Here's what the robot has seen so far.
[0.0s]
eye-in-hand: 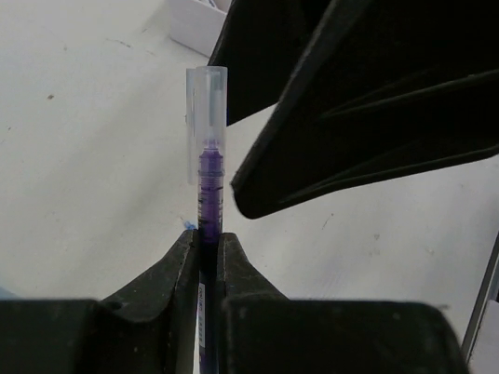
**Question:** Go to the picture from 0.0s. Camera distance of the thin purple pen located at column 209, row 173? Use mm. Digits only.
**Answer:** 139

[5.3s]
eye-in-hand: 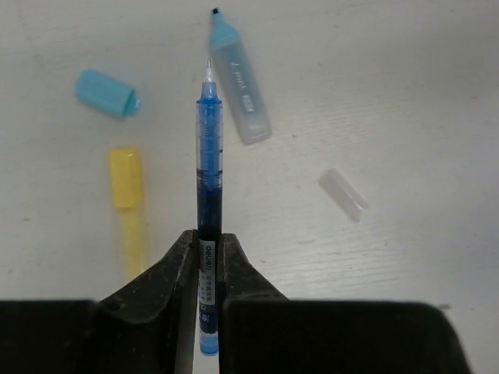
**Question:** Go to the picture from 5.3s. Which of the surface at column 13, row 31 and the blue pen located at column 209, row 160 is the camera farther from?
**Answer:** surface at column 13, row 31

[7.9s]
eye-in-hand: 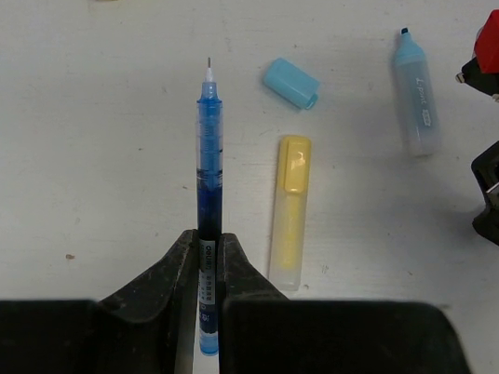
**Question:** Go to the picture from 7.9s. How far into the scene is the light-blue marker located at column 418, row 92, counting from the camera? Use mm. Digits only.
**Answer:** 292

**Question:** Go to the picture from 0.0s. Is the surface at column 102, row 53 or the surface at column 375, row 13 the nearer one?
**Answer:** surface at column 375, row 13

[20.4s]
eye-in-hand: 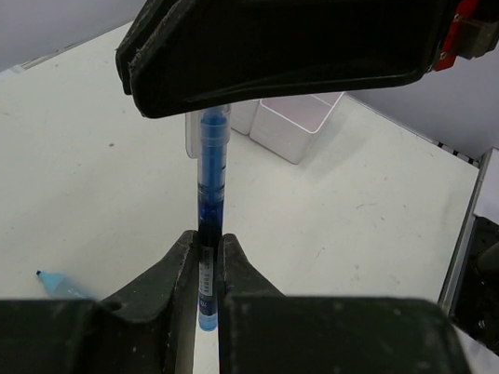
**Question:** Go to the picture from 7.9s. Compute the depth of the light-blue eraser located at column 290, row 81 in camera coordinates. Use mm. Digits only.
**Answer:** 283

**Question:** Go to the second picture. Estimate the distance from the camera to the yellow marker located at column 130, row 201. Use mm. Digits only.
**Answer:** 263

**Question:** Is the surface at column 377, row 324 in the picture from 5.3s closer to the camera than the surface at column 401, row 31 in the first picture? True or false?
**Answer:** True

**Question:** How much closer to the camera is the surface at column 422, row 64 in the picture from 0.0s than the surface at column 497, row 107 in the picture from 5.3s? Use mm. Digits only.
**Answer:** 199

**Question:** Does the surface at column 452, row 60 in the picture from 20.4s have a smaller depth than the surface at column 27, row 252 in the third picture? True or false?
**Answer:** True

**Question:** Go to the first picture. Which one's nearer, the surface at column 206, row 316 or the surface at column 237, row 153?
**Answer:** surface at column 206, row 316

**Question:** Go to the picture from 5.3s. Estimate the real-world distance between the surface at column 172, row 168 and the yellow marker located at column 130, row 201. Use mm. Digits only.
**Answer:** 41

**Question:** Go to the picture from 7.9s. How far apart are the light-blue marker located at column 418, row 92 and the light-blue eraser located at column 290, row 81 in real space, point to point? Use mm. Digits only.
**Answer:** 99

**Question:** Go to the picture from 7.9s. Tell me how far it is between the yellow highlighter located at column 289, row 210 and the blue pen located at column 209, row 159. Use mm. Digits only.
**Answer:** 155

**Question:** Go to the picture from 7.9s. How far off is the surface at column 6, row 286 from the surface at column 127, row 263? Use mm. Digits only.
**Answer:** 98

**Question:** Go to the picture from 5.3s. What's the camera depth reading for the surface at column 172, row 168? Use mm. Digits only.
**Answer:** 280

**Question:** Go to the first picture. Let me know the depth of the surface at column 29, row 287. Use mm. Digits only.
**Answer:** 300

